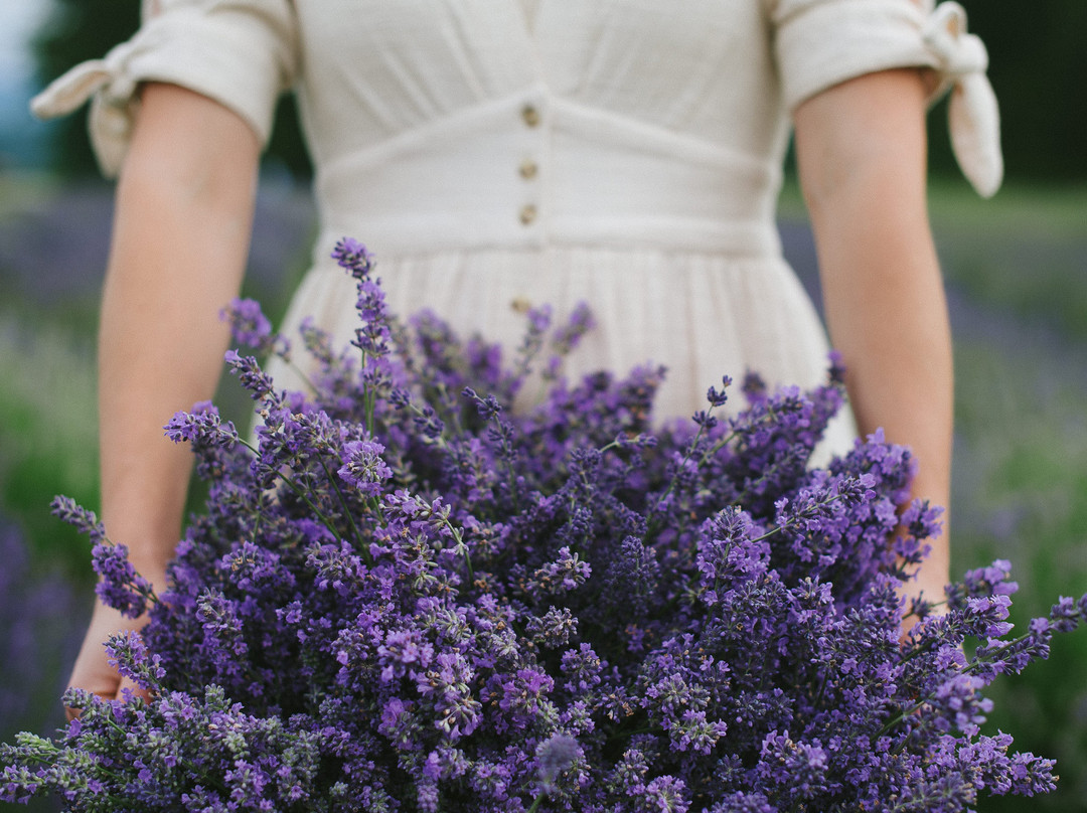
Prompt: How wide does the hand have to open to take the fabric bow on sleeve at (x=103, y=105)?
A. 4.4 cm
B. 6.8 cm
C. 2.9 cm
Response: B

Prompt: depth of the fabric bow on sleeve at (x=103, y=105)
A. 83.3 cm
B. 133.2 cm
C. 213.0 cm
Response: A

